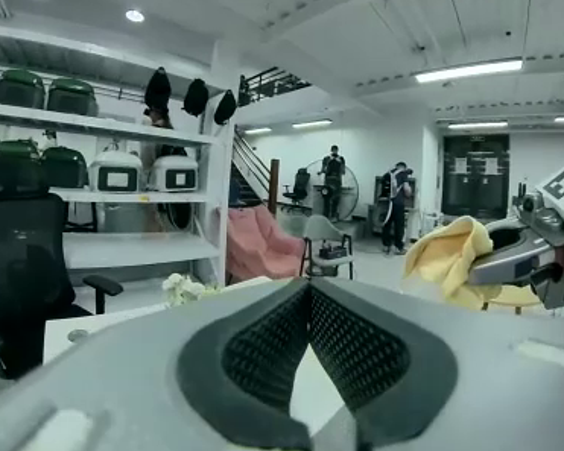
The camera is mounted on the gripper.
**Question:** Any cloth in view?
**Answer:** Yes

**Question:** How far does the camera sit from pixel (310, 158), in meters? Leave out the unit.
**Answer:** 5.20

